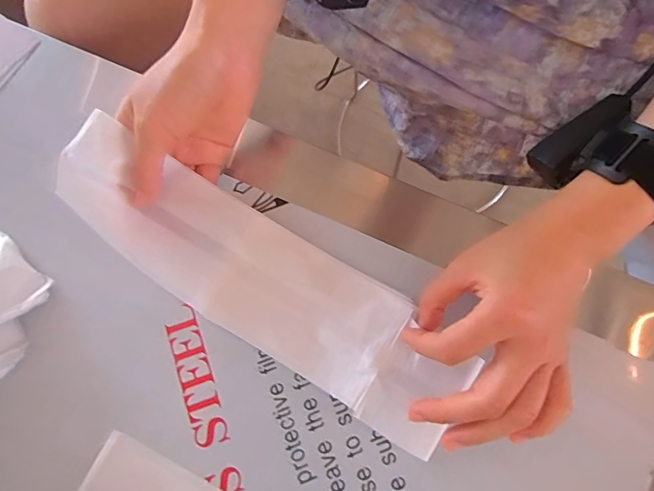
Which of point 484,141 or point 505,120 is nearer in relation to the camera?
point 505,120

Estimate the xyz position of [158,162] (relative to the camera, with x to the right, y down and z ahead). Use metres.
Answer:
(-0.108, -0.053, 0.276)

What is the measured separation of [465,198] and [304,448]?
2.031 feet

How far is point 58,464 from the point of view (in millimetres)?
296

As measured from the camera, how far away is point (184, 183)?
0.299 m

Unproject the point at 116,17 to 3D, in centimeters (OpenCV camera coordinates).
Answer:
(-19.9, -21.6, 40.7)

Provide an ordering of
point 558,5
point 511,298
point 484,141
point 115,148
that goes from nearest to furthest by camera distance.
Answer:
point 511,298, point 115,148, point 558,5, point 484,141

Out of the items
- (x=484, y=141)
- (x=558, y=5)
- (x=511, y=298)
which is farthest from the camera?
(x=484, y=141)

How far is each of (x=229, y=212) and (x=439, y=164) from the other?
0.989ft

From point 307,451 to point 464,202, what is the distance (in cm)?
61.7

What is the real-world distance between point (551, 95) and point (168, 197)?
0.291 m

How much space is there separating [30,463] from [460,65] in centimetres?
40.8

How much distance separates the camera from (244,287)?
0.983ft

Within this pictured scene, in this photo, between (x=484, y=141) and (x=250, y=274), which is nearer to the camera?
(x=250, y=274)

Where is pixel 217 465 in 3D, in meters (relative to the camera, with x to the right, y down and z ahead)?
(-0.072, 0.145, 0.288)

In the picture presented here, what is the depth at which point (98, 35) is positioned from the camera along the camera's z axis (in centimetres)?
40.3

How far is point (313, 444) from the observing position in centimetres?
28.7

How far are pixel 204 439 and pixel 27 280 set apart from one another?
6.65 inches

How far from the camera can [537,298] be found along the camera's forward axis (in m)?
0.226

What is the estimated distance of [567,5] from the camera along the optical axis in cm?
30.4

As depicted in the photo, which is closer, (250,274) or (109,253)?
(250,274)

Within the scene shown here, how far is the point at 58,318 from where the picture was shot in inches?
12.70

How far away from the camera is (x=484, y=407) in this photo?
0.233 meters
